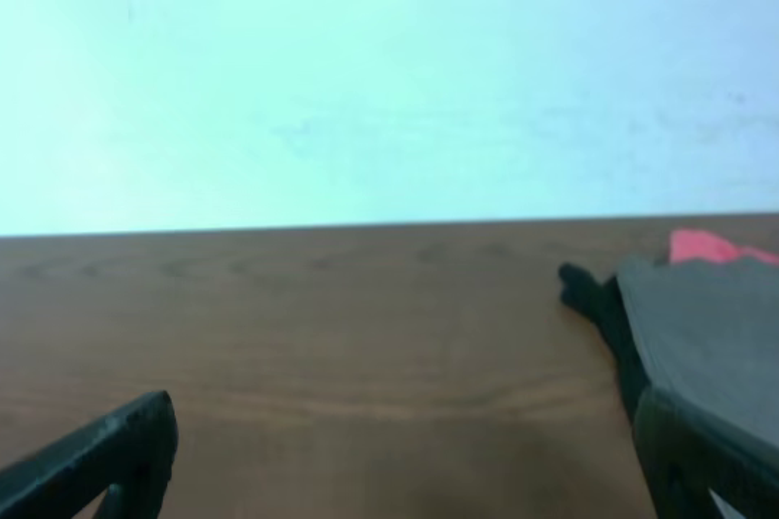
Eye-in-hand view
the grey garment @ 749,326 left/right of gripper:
right
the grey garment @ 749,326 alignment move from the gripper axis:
right 29 cm / down 14 cm
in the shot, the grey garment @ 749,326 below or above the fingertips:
above
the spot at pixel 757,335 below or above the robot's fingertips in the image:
above
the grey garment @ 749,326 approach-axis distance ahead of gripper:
26 cm
